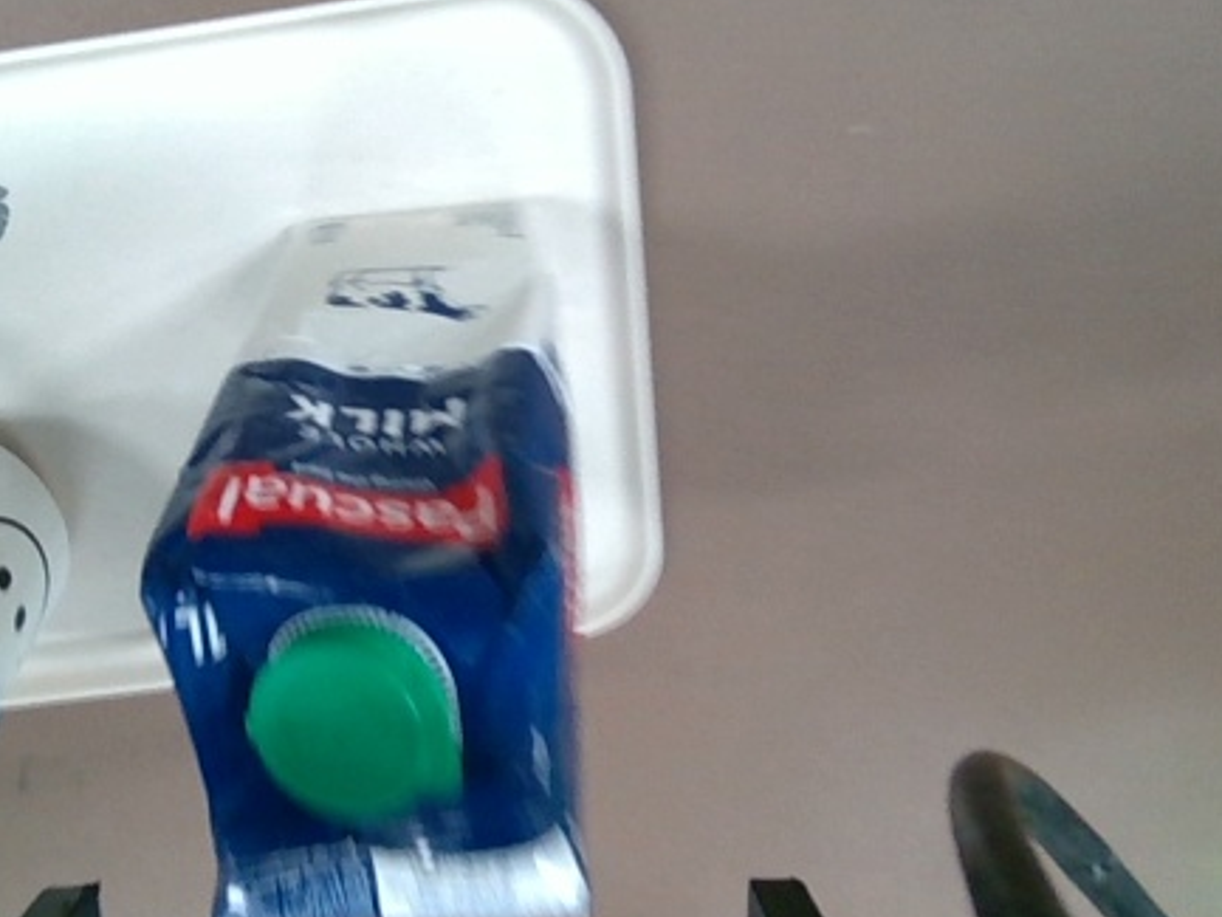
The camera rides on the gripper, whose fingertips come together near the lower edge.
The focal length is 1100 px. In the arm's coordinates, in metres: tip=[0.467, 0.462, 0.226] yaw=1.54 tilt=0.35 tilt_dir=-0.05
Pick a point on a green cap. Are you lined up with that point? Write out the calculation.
Green cap: at (357, 706)
Spot straight below the gripper: (432, 792)
Offset right in the picture: about -0.012 m
Offset up in the picture: about 0.017 m
Picture right, in the arm's axes = (cos(yaw), sin(yaw)) = (cos(1.54), sin(1.54)) = (0.031, 1.000)
Picture up, in the arm's axes = (-sin(yaw), cos(yaw)) = (-1.000, 0.031)
Move = offset right * picture right + offset up * picture up = -0.012 * (0.031, 1.000) + 0.017 * (-1.000, 0.031) = (-0.017, -0.011) m
Target = tip + move = (0.467, 0.462) + (-0.017, -0.011) = (0.450, 0.451) m
Distance to move = sqrt((-0.017)^2 + (-0.011)^2) = 0.02025 m
Lined up (within 0.02 m)? 0.02025 >= 0.02, so no
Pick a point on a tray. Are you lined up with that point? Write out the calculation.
Tray: at (18, 241)
Spot straight below the gripper: (432, 792)
Offset right in the picture: about -0.137 m
Offset up in the picture: about 0.048 m
Picture right, in the arm's axes = (cos(yaw), sin(yaw)) = (cos(1.54), sin(1.54)) = (0.031, 1.000)
Picture up, in the arm's axes = (-sin(yaw), cos(yaw)) = (-1.000, 0.031)
Move = offset right * picture right + offset up * picture up = -0.137 * (0.031, 1.000) + 0.048 * (-1.000, 0.031) = (-0.052, -0.136) m
Target = tip + move = (0.467, 0.462) + (-0.052, -0.136) = (0.415, 0.326) m
Distance to move = sqrt((-0.052)^2 + (-0.136)^2) = 0.146 m
Lined up (within 0.02 m)? 0.146 >= 0.02, so no
